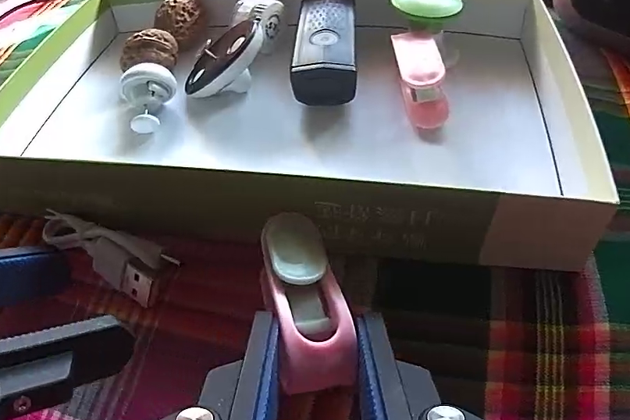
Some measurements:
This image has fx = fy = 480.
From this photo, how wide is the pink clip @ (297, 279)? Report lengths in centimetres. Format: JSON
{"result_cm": 1.8}
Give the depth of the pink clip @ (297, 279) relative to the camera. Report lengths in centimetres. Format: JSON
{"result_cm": 11.8}
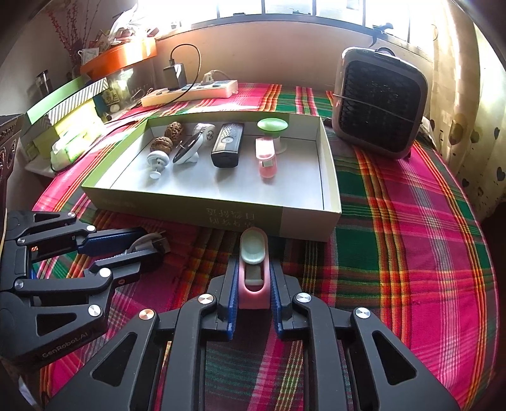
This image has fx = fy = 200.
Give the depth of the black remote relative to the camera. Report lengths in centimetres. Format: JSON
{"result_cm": 18.2}
